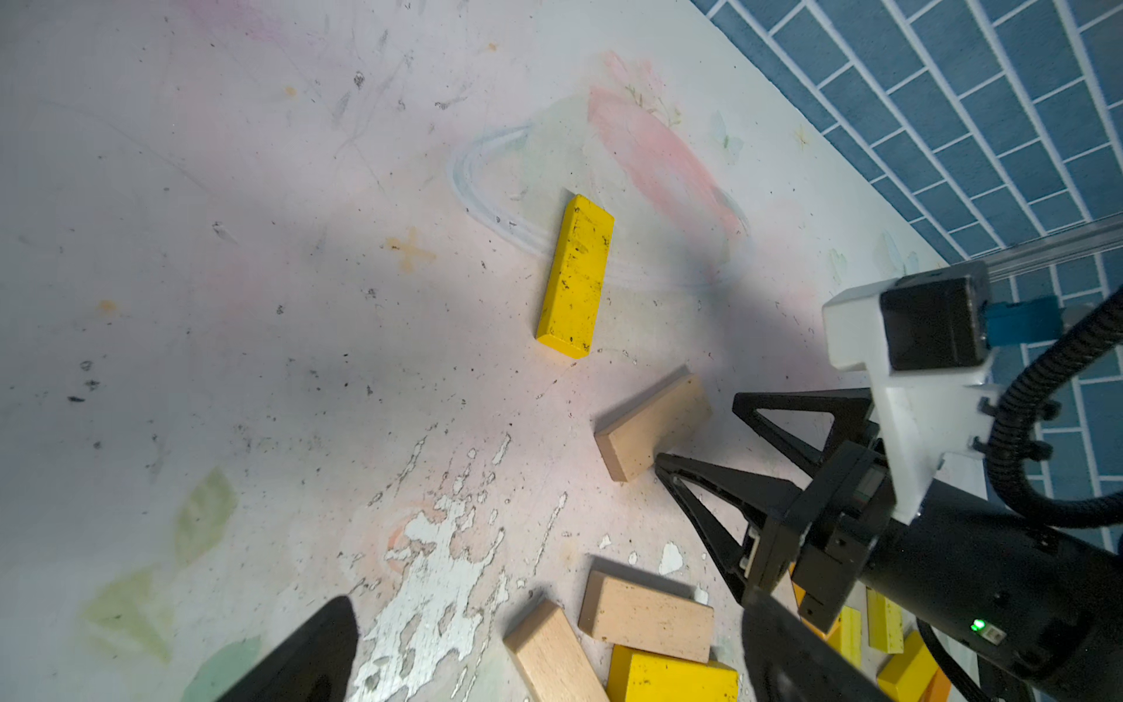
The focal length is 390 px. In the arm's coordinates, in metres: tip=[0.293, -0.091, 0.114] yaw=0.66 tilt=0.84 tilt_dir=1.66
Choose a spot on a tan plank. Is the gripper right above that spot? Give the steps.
Tan plank: pixel (629, 615)
Spot straight below the gripper: (432, 535)
Error right in the image ≈ 0.106 m
Error up in the image ≈ -0.046 m
Image right, in the arm's axes = (cos(yaw), sin(yaw)) = (cos(0.66), sin(0.66)) = (0.790, 0.613)
Image up, in the arm's axes = (-sin(yaw), cos(yaw)) = (-0.613, 0.790)
Move = error right * image right + error up * image up = 0.106 * (0.790, 0.613) + (-0.046) * (-0.613, 0.790) = (0.112, 0.029) m
Target = tip + move = (0.293, -0.091) + (0.112, 0.029) = (0.405, -0.062) m
Length of the move = sqrt(0.112^2 + 0.029^2) = 0.116 m
Lined up (within 0.02 m)? 0.116 >= 0.02, so no
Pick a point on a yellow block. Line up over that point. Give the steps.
Yellow block: pixel (571, 305)
Spot straight below the gripper: (432, 535)
Error right in the image ≈ 0.068 m
Error up in the image ≈ 0.113 m
Image right, in the arm's axes = (cos(yaw), sin(yaw)) = (cos(0.66), sin(0.66)) = (0.790, 0.613)
Image up, in the arm's axes = (-sin(yaw), cos(yaw)) = (-0.613, 0.790)
Move = error right * image right + error up * image up = 0.068 * (0.790, 0.613) + 0.113 * (-0.613, 0.790) = (-0.016, 0.131) m
Target = tip + move = (0.293, -0.091) + (-0.016, 0.131) = (0.277, 0.040) m
Length of the move = sqrt((-0.016)^2 + 0.131^2) = 0.132 m
Already lined up (within 0.02 m)? 0.132 >= 0.02, so no
